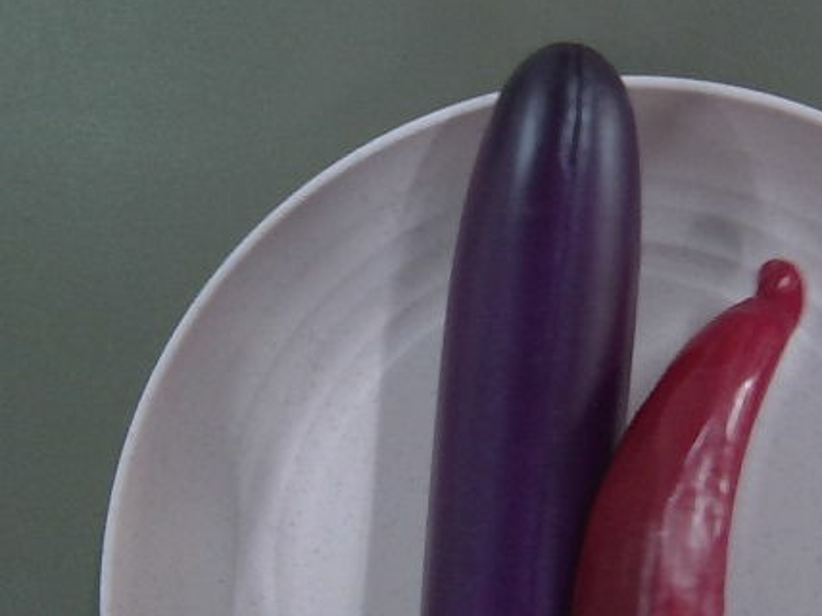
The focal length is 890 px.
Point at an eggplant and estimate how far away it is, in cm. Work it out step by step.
Pixel: (540, 313)
Endpoints: (437, 417), (617, 435)
Size in pixels = √((617 − 437)² + (435 − 417)²) = 181 px
Physical size ≈ 3.7 cm
Depth = focal length × physical size ÷ size in pixels = 890 × 3.7 ÷ 181 = 18.2 cm
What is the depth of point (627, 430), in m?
0.191
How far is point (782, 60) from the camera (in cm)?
21.5
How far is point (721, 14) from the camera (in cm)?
21.7
